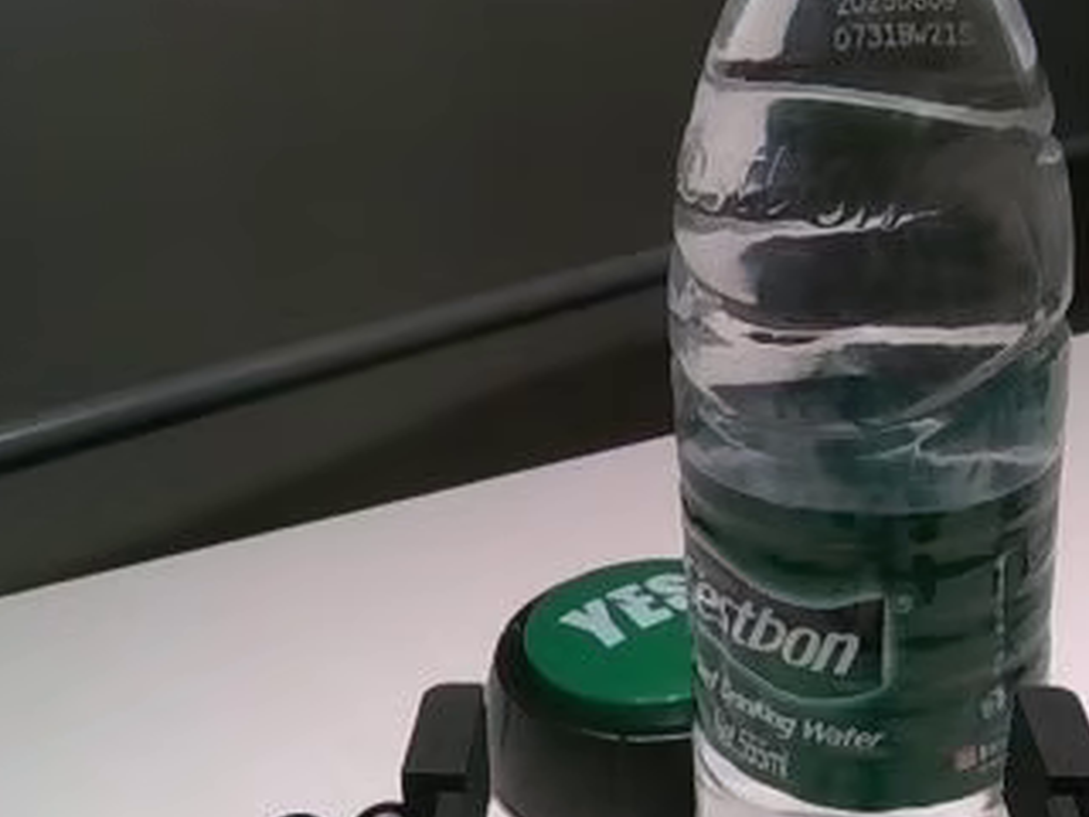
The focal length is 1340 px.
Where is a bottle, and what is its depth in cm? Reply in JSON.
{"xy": [869, 280], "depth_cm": 19.1}
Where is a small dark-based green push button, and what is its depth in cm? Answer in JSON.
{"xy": [590, 689], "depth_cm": 30.1}
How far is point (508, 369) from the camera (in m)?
0.885
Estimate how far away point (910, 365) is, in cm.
19.2
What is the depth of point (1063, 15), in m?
1.121
